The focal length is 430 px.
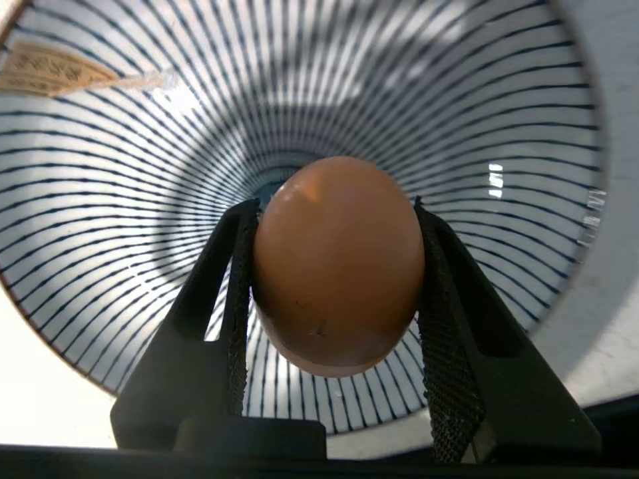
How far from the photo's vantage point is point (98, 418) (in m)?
0.203

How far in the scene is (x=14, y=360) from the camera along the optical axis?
0.589 feet

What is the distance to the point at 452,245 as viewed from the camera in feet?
0.366

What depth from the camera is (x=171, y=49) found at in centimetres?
11.7

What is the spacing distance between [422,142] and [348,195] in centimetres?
5.7

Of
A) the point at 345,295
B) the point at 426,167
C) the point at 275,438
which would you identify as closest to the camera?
the point at 275,438

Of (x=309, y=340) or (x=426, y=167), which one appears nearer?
(x=309, y=340)

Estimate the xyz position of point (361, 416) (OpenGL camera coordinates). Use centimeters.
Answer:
(1.6, -7.0, -17.1)

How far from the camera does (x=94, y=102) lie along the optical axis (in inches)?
4.76

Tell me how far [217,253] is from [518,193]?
0.110 meters

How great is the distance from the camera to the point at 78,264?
5.60 inches

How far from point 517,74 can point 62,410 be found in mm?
236

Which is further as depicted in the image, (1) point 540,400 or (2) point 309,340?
(2) point 309,340

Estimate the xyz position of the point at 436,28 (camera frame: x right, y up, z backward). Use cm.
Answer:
(3.3, 6.0, -12.4)

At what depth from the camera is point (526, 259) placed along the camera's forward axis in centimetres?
16.9

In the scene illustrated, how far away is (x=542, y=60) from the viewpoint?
13.3 centimetres

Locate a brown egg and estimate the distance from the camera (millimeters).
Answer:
[337, 266], 97 millimeters

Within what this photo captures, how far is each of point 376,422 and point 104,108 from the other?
0.148 meters

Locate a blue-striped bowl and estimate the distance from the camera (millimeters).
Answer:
(131, 133), 127 millimeters
